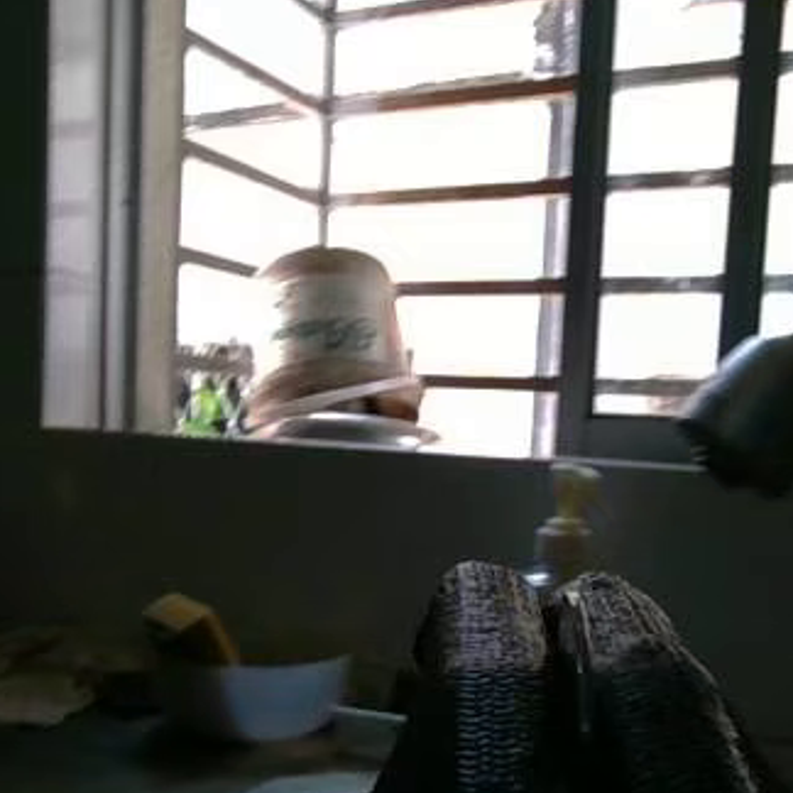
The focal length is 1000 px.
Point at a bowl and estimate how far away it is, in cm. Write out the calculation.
Location: (236, 706)
Edges: (157, 699), (341, 699)
Apparent span = 341 - 157 = 184 px
Actual span ≈ 11.7 cm
Depth = focal length * actual span / apparent span = 1000 * 11.7 / 184 = 63.6 cm
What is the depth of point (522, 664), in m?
0.077
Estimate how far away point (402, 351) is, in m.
1.008
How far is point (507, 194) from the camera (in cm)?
102.6
